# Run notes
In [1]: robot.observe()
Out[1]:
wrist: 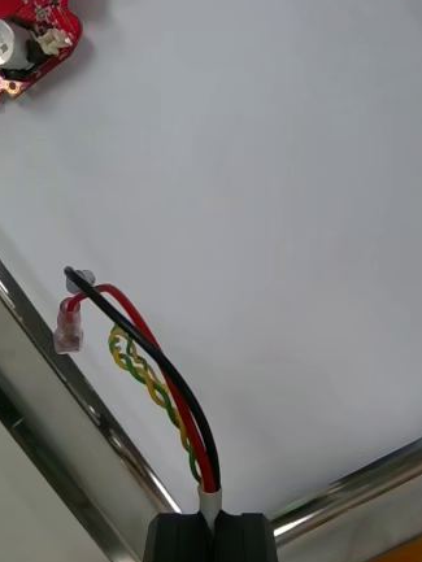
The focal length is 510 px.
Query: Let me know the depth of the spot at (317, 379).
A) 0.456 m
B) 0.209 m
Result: B)
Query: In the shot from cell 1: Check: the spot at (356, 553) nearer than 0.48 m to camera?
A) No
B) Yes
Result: B)
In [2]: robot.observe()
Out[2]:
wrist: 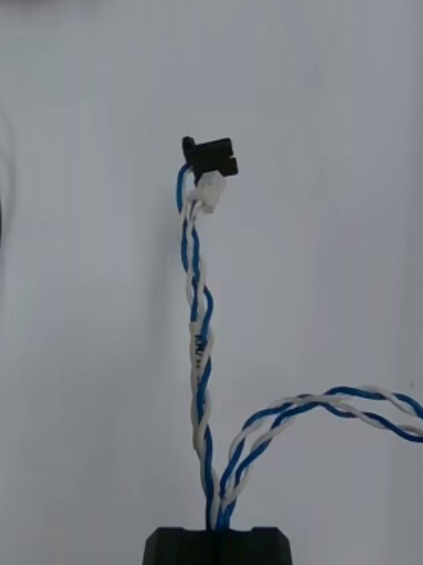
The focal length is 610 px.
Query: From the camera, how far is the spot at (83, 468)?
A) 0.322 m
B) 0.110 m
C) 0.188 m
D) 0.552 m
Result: C)
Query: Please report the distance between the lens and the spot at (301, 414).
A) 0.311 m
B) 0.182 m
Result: B)
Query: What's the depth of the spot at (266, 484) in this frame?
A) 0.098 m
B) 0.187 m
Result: B)
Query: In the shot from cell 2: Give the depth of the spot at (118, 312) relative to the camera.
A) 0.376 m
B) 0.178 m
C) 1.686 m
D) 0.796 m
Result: B)
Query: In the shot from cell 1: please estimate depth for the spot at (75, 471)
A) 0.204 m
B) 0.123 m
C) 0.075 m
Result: A)
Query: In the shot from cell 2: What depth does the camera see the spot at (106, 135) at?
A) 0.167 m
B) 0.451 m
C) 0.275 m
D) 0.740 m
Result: A)
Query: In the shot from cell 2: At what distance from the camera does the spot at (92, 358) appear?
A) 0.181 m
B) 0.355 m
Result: A)
